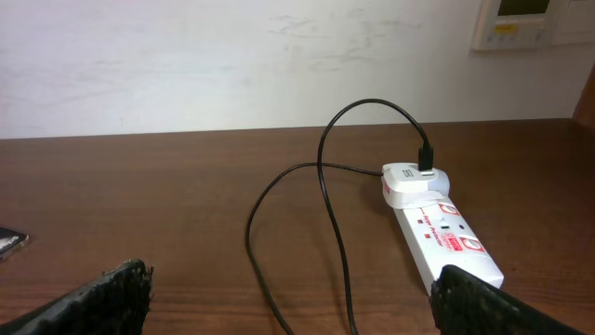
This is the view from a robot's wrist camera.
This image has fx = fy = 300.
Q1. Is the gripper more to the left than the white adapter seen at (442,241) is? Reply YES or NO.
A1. YES.

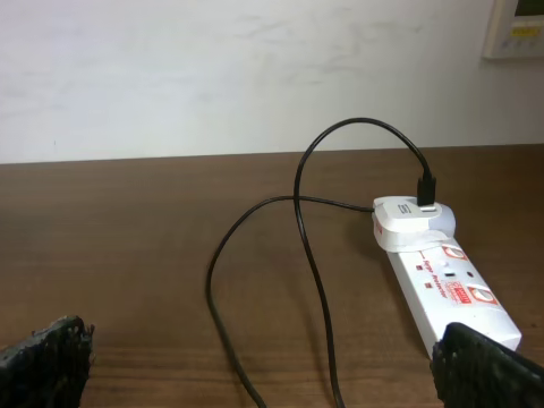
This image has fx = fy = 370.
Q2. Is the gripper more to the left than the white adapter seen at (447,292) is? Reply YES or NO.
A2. YES.

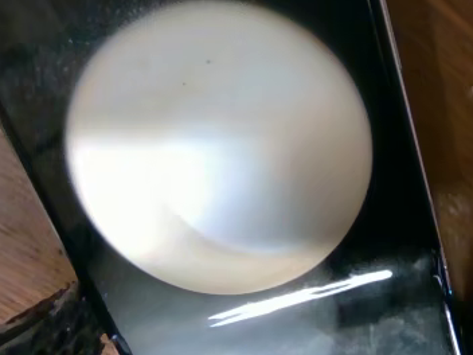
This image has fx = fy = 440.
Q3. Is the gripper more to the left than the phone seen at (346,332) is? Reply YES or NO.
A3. YES.

